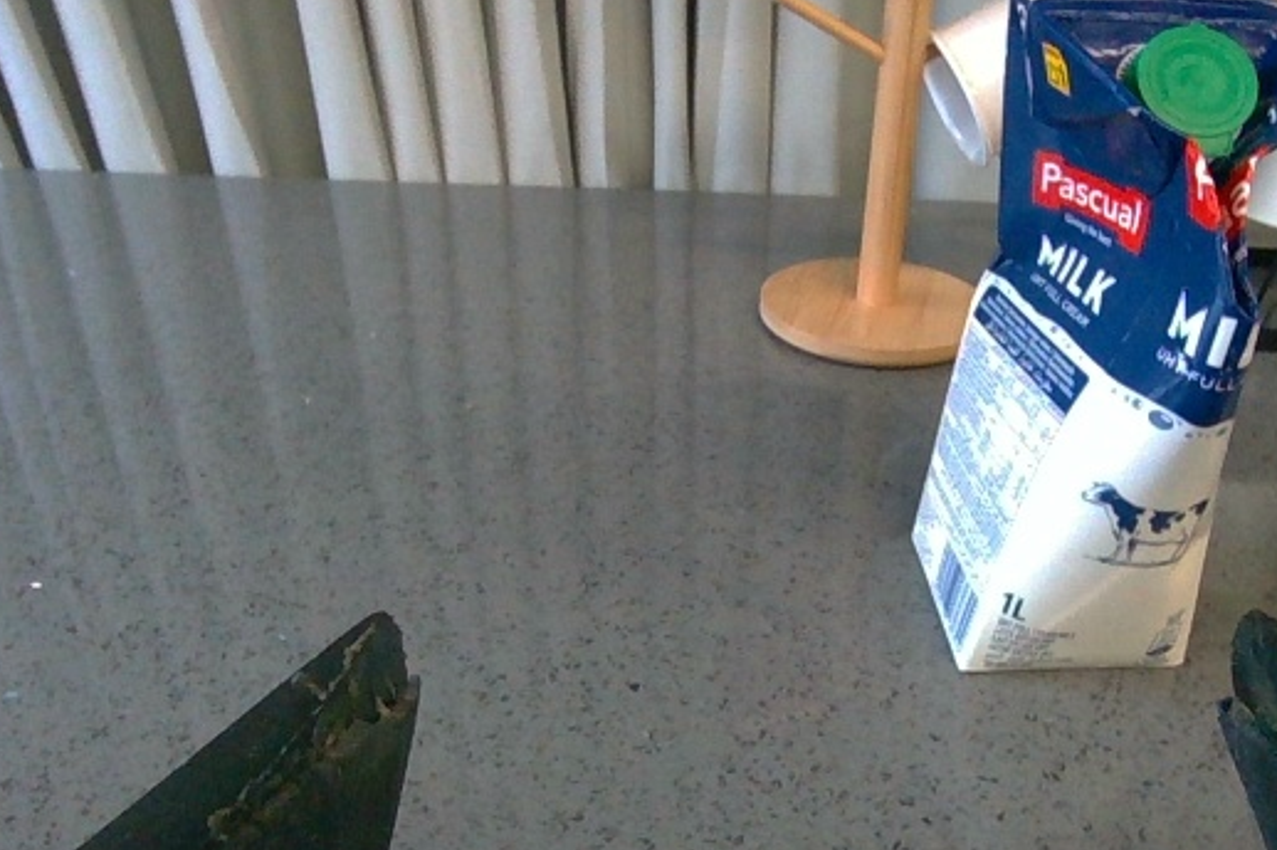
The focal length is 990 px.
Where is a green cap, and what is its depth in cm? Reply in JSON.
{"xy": [1194, 72], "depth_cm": 23.3}
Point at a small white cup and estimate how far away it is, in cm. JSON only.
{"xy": [964, 77], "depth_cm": 45.2}
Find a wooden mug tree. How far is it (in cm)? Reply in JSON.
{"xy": [870, 307], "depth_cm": 53.0}
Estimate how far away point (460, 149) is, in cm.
73.3
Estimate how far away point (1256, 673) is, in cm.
9.3
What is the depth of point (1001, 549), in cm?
29.2
